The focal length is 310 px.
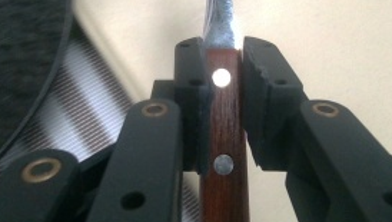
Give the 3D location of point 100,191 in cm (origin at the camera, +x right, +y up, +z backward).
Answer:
(-1.7, -1.4, -5.7)

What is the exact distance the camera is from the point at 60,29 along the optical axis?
0.135 m

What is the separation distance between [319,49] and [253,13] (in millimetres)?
45

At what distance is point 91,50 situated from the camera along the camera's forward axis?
0.158 metres

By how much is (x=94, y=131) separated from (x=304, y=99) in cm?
10.3

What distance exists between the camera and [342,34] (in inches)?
7.49

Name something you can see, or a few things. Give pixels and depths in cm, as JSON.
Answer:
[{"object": "fork", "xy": [219, 131], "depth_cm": 9.7}]

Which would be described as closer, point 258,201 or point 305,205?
point 305,205

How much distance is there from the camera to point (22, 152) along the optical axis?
14.0 cm

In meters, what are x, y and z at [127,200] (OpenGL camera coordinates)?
(-0.012, -0.016, -0.056)

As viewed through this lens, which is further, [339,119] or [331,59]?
[331,59]

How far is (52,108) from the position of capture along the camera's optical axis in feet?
0.485

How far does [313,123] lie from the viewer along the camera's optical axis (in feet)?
0.241

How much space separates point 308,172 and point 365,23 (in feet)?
0.541

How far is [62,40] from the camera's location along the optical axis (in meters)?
0.134

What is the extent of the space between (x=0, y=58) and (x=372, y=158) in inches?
5.57

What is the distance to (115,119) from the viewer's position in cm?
15.3

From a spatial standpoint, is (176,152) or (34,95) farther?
(34,95)
